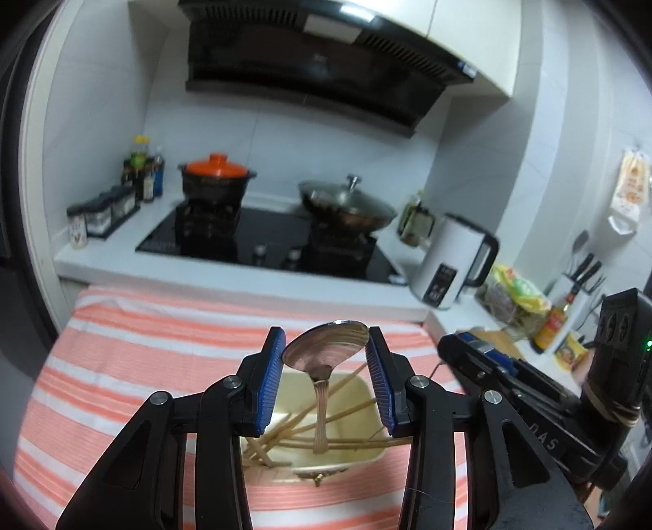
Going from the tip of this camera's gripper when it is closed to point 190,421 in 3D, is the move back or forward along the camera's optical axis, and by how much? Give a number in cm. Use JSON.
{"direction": "back", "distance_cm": 7.1}

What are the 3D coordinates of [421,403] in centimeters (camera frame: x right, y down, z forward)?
(3.2, 4.4, 7.0)

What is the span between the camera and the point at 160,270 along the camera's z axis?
0.471 metres

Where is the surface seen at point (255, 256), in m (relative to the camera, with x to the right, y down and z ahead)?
(-0.175, -0.034, 0.628)

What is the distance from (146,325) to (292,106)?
0.870 meters

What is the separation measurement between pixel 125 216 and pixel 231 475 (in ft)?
2.810

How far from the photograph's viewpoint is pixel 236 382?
0.077 meters

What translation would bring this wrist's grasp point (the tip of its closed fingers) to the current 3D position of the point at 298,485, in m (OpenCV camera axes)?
(-0.033, 0.246, 0.107)

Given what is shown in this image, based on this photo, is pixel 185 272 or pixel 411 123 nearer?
pixel 185 272

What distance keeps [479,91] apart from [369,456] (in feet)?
3.637

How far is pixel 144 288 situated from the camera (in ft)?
1.448

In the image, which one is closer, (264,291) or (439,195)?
(264,291)

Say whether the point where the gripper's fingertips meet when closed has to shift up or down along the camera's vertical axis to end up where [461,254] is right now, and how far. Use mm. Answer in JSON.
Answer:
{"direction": "up", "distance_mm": 73}

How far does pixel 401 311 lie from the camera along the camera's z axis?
61.0 cm

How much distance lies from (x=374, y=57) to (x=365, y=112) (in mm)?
226

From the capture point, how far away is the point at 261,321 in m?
0.493

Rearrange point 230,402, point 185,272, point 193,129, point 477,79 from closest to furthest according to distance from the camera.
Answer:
point 230,402 < point 185,272 < point 477,79 < point 193,129

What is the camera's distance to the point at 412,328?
619mm

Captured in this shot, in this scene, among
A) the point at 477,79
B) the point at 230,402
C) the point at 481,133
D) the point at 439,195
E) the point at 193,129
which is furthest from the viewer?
the point at 439,195

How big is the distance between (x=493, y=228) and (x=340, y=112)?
2.268ft

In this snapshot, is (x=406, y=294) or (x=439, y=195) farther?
(x=439, y=195)

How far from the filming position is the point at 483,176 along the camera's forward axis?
713 millimetres

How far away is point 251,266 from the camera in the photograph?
583mm

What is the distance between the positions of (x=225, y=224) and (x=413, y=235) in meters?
0.766

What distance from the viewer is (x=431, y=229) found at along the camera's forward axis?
100.7 centimetres

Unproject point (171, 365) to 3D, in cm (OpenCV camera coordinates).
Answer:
(-26.0, 16.4, 35.1)

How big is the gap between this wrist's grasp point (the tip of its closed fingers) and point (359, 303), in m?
0.454
